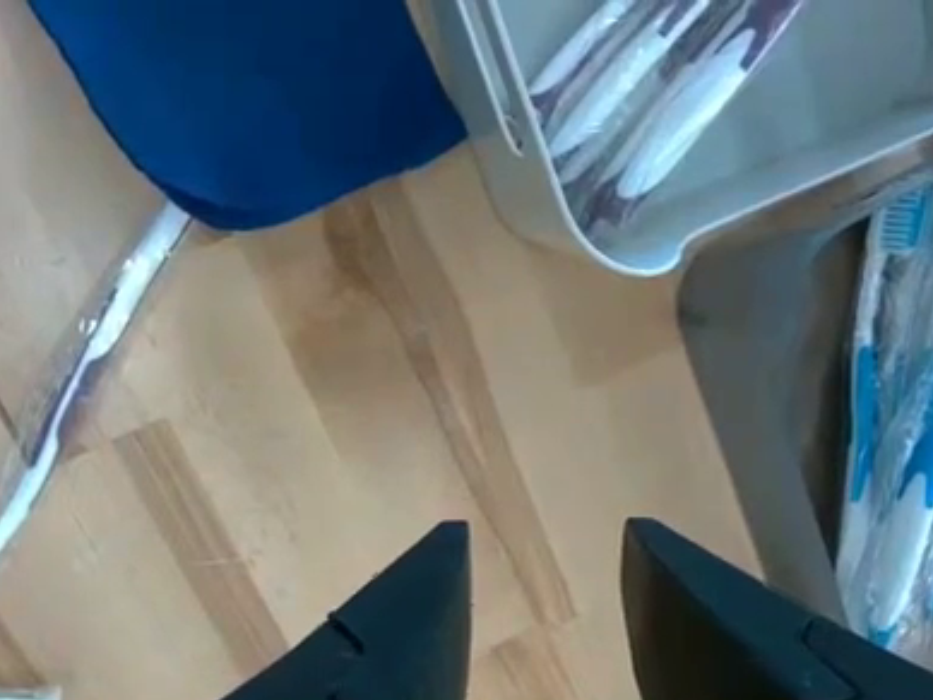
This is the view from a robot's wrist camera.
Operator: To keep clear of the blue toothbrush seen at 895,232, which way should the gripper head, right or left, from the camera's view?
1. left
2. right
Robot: 1. left
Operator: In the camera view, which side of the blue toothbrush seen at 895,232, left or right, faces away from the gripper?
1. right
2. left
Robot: 1. right
